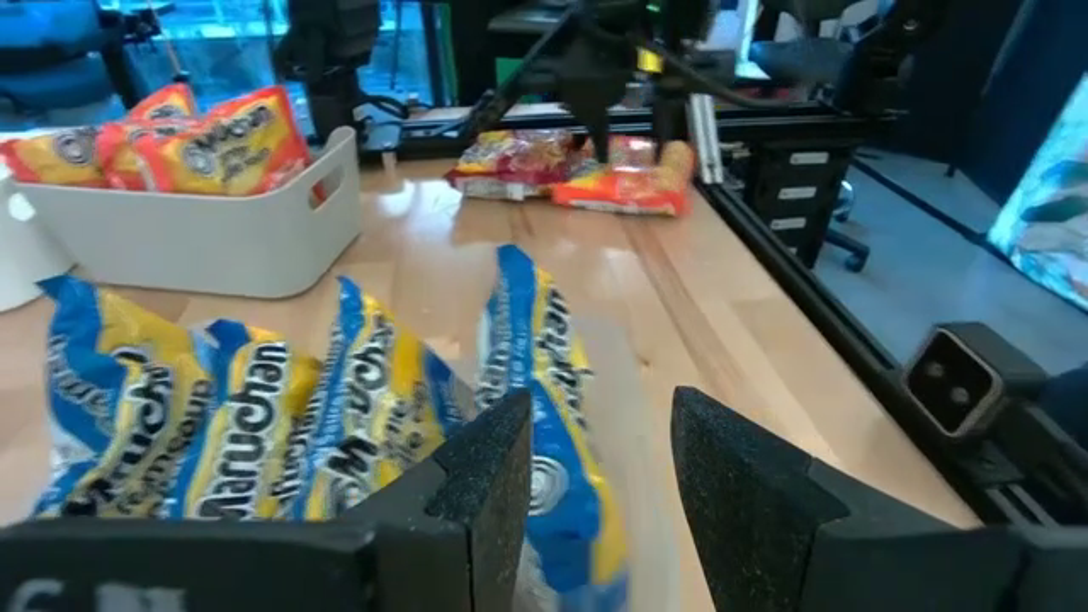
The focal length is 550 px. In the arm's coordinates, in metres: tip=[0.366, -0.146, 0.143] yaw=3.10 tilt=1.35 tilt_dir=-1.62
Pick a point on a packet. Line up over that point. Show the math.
Packet: at (126, 373)
Going straight down, the gripper lands at: (589, 510)
Offset right in the image ≈ -0.142 m
Offset up in the image ≈ 0.052 m
Image right, in the arm's axes = (cos(yaw), sin(yaw)) = (cos(3.10), sin(3.10)) = (-0.999, 0.042)
Image up, in the arm's axes = (-sin(yaw), cos(yaw)) = (-0.042, -0.999)
Move = offset right × image right + offset up × image up = -0.142 × (-0.999, 0.042) + 0.052 × (-0.042, -0.999) = (0.140, -0.058) m
New position = tip + move = (0.366, -0.146) + (0.140, -0.058) = (0.506, -0.204) m
Length of the move = √(0.140² + (-0.058)²) = 0.152 m
Lined up before the move (within 0.02 m)? 0.152 ≥ 0.02, so no
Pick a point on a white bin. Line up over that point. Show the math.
White bin: at (255, 245)
Going straight down, the gripper lands at: (589, 510)
Offset right in the image ≈ -0.202 m
Offset up in the image ≈ 0.247 m
Image right, in the arm's axes = (cos(yaw), sin(yaw)) = (cos(3.10), sin(3.10)) = (-0.999, 0.042)
Image up, in the arm's axes = (-sin(yaw), cos(yaw)) = (-0.042, -0.999)
Move = offset right × image right + offset up × image up = -0.202 × (-0.999, 0.042) + 0.247 × (-0.042, -0.999) = (0.191, -0.255) m
New position = tip + move = (0.366, -0.146) + (0.191, -0.255) = (0.557, -0.401) m
Length of the move = √(0.191² + (-0.255)²) = 0.319 m
Lined up before the move (within 0.02 m)? 0.319 ≥ 0.02, so no
